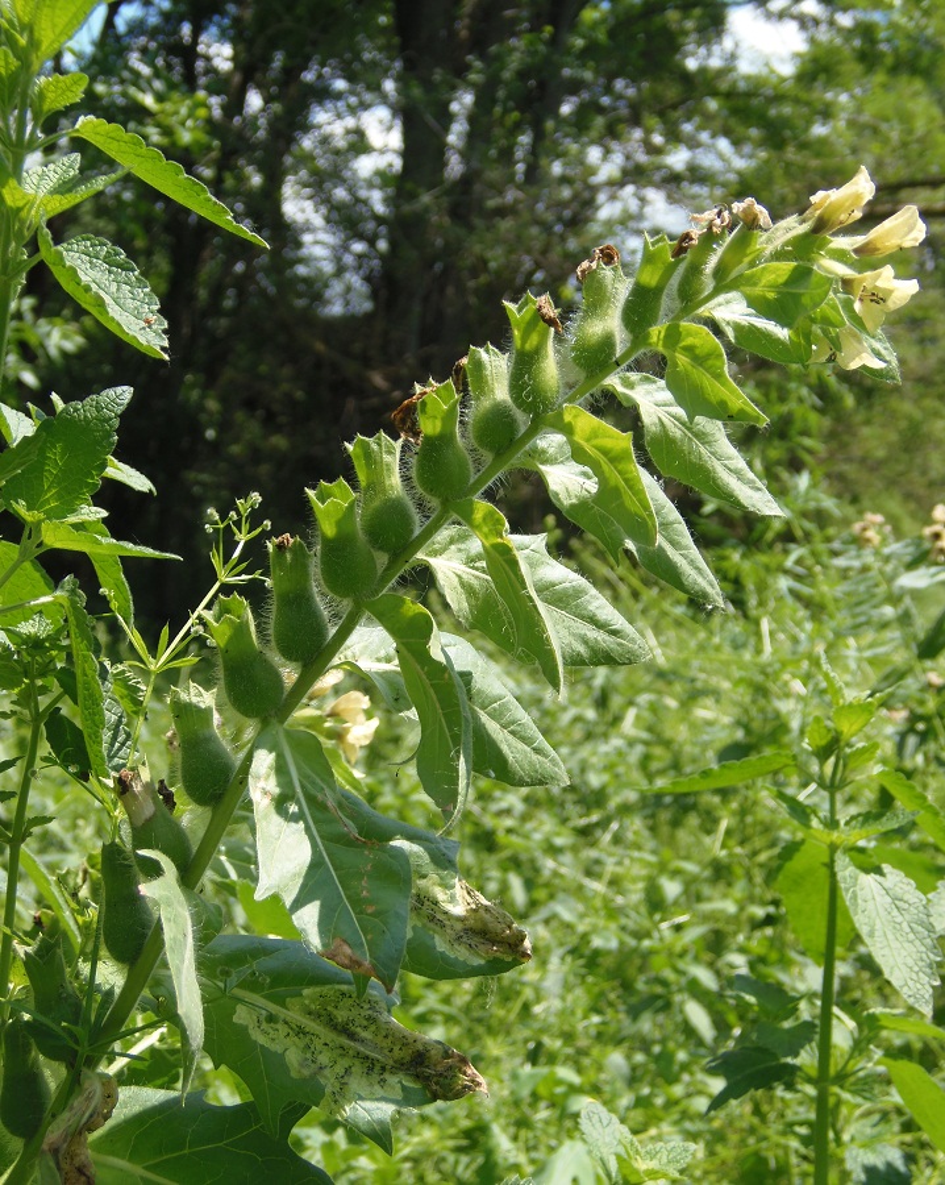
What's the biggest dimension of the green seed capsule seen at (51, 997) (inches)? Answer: about 1.0 inches
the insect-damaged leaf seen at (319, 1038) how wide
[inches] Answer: about 1.3 inches
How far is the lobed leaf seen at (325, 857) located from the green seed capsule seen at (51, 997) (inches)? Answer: about 2.4 inches
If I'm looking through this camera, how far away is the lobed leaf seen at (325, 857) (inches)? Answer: about 12.9 inches
